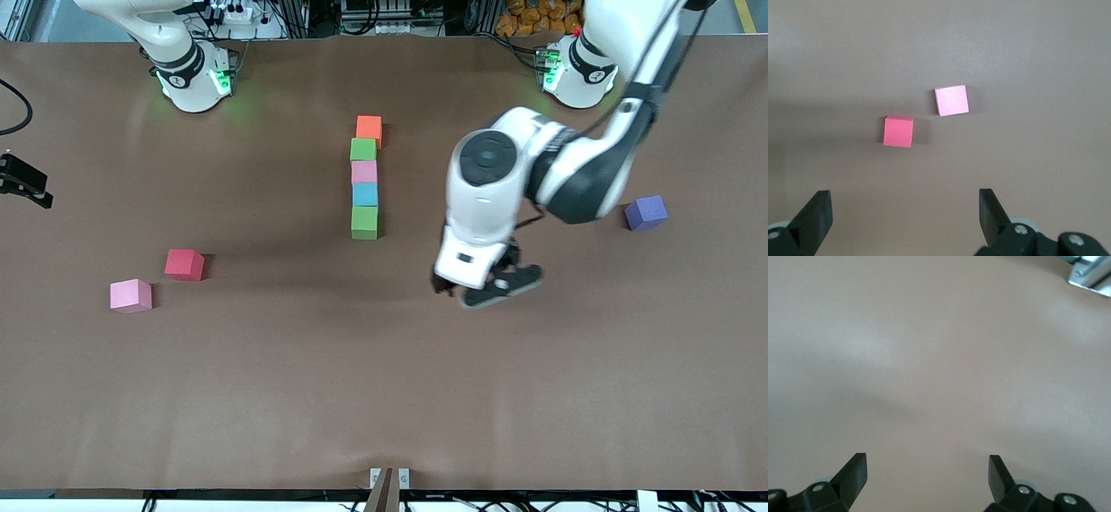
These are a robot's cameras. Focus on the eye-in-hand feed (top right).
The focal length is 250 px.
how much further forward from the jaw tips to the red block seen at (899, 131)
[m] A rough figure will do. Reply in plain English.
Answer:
It's 0.38 meters.
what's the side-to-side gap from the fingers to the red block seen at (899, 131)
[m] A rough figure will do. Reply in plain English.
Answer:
Just about 0.03 meters to the left.
